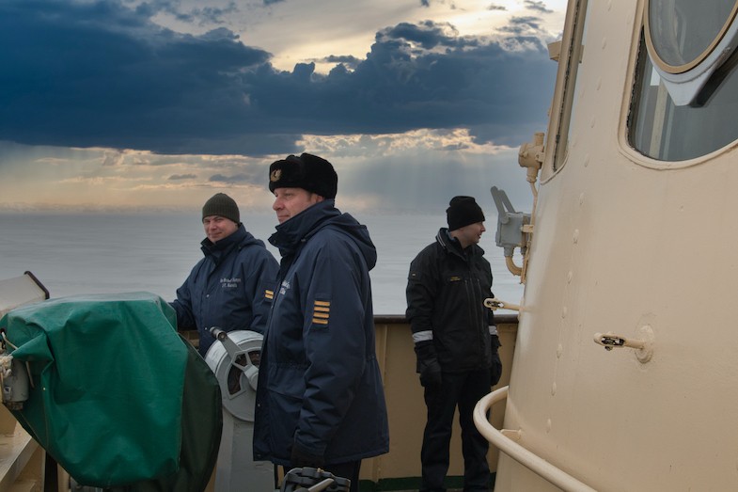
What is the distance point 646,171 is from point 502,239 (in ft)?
4.67

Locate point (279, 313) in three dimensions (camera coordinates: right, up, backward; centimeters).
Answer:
(-30, -23, -277)

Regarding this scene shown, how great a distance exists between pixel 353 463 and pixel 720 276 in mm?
1877

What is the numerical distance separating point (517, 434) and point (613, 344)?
0.64 m

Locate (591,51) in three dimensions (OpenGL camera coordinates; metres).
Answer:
(0.52, 0.46, -1.93)

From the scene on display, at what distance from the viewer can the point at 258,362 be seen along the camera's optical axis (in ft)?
11.7

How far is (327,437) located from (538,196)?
1.01 meters

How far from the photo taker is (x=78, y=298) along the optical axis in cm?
293

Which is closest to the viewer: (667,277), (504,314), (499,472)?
(667,277)

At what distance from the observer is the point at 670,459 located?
1315 millimetres

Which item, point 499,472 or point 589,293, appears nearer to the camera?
point 589,293

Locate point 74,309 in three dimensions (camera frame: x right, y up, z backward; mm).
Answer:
(-999, -214, -2783)

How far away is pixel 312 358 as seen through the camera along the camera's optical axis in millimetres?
2594

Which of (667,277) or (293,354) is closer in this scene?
(667,277)

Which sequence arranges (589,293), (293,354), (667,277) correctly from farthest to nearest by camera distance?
(293,354) → (589,293) → (667,277)

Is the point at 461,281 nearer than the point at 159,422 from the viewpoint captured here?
No

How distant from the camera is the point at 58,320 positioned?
2.74 m

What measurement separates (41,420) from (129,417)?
28cm

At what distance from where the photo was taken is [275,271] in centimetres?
424

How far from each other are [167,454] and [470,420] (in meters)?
2.42

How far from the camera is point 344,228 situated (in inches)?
112

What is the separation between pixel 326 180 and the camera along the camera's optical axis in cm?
291

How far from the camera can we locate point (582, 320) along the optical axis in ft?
5.38
